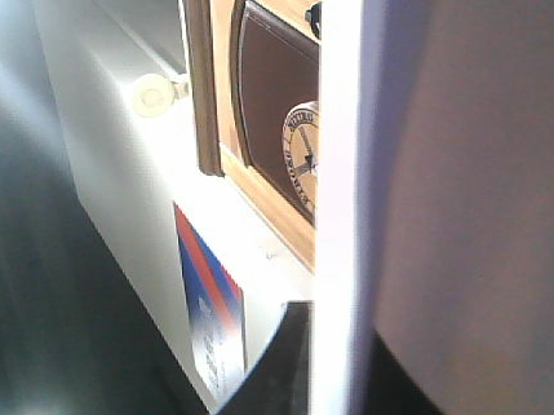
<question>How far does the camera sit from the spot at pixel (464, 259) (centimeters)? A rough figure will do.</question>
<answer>~18 cm</answer>
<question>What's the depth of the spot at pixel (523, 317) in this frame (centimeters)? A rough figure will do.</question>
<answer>~19 cm</answer>
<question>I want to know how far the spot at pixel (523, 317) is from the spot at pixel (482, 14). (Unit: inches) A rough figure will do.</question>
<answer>~4 in</answer>
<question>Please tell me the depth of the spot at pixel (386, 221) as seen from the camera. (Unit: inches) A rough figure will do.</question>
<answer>~10 in</answer>
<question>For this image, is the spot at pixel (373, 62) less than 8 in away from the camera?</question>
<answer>Yes</answer>
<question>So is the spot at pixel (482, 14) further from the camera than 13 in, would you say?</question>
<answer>No</answer>
